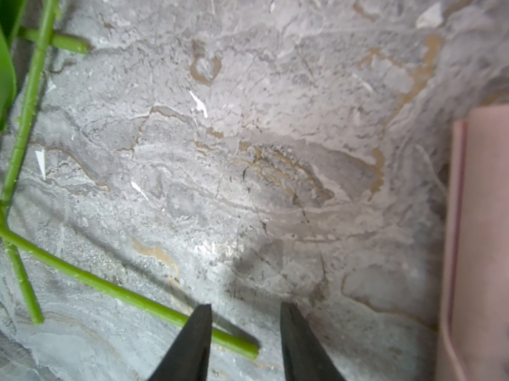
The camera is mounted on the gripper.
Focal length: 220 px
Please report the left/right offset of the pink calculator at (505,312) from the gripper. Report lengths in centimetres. right: 6.8
